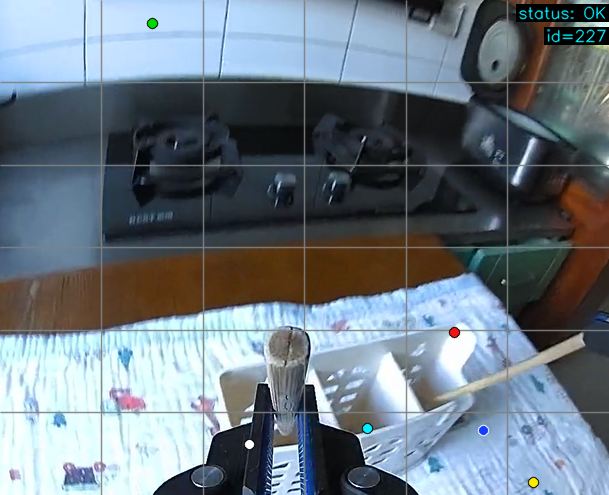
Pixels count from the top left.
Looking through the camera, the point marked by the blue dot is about 37.7 centimetres away.
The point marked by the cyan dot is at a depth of 31.9 centimetres.
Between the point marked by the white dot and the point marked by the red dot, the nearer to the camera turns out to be the point marked by the white dot.
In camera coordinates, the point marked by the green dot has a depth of 77.2 centimetres.
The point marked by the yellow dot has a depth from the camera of 32.5 centimetres.
